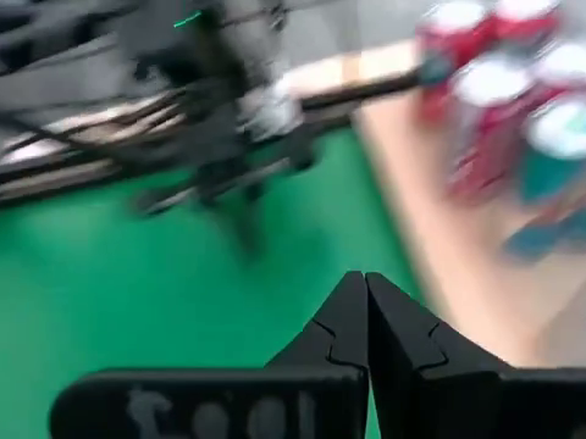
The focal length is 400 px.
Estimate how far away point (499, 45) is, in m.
0.378
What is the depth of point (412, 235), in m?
0.381
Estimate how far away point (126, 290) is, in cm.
43.2
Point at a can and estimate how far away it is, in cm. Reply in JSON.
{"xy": [495, 81], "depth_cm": 30.5}
